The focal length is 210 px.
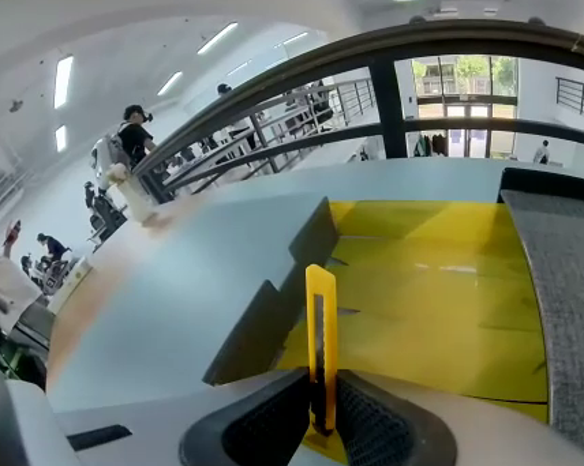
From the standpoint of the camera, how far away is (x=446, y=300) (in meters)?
0.121

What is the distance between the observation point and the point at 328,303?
86 mm

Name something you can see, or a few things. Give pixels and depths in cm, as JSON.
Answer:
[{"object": "thin yellow utility knife", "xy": [318, 344], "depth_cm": 8.9}]

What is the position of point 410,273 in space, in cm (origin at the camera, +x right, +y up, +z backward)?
(9.9, -3.2, -15.4)

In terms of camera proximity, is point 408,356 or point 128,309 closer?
point 408,356

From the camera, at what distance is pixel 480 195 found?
0.211m

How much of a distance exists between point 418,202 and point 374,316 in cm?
11.1

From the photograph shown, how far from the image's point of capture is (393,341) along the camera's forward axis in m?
0.117

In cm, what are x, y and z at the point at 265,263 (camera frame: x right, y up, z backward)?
(-3.6, -4.0, -27.4)

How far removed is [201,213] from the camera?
0.574 meters

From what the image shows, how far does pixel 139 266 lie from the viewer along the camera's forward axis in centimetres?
48.8

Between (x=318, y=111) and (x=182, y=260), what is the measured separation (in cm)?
382.6

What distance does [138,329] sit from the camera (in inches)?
11.05

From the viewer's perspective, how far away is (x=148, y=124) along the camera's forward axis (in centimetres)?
394.3

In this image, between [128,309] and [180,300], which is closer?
[180,300]

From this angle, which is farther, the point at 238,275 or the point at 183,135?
the point at 183,135

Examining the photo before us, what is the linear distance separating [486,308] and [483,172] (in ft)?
0.883

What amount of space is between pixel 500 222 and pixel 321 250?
16.4cm
